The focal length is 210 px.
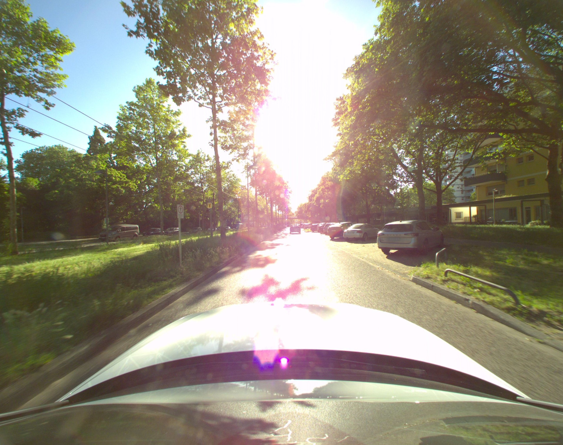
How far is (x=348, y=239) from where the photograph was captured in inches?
684

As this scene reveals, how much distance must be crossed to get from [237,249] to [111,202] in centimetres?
2577

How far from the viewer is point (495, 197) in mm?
29196

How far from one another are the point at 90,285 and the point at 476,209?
46.7 meters

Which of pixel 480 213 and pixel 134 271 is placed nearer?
pixel 134 271

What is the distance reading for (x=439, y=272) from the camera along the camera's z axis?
547 cm

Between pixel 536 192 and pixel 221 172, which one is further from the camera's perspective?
pixel 536 192

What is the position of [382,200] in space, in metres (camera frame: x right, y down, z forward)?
(16.90, -3.56, 36.64)

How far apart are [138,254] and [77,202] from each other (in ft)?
75.2

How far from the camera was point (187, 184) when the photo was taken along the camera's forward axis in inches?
1277

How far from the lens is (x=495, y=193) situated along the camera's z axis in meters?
29.3

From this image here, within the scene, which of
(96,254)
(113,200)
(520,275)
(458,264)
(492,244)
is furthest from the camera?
(113,200)

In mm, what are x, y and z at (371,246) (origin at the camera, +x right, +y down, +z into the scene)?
(5221, 1502, 12714)

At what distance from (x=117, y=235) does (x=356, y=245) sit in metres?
29.1

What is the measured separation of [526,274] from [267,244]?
13255 mm

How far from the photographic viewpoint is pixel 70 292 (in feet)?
12.8

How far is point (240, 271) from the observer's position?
22.7 ft

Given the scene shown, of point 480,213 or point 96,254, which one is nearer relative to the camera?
point 96,254

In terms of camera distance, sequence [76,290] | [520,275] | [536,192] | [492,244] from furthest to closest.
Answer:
[536,192], [492,244], [520,275], [76,290]

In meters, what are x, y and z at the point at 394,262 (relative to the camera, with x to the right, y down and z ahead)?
(4.04, 1.51, 7.83)

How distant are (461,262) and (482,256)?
130 cm

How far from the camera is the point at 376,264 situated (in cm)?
774

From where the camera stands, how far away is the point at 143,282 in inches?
198
